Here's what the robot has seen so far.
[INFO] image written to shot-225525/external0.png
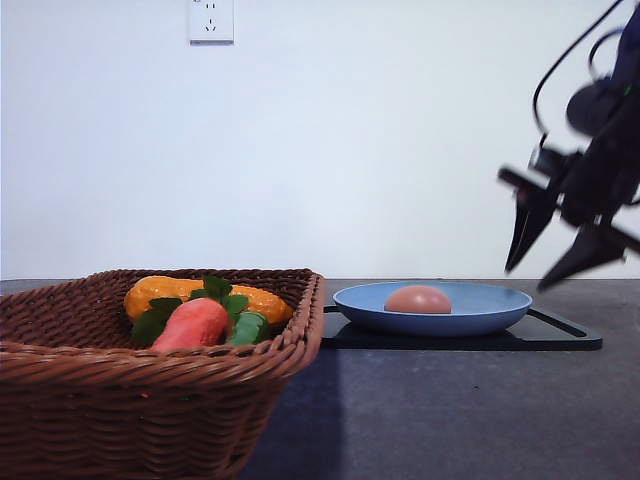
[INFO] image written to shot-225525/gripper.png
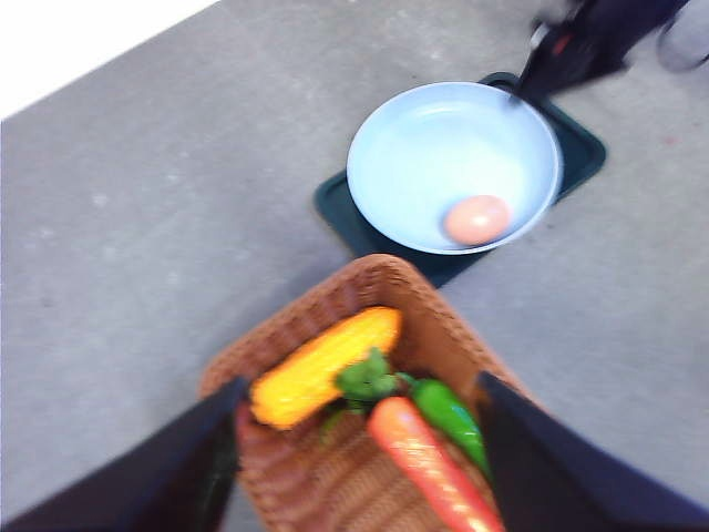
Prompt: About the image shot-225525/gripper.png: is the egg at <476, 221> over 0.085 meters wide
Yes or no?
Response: no

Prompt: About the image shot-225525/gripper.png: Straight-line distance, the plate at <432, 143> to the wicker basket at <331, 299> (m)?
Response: 0.228

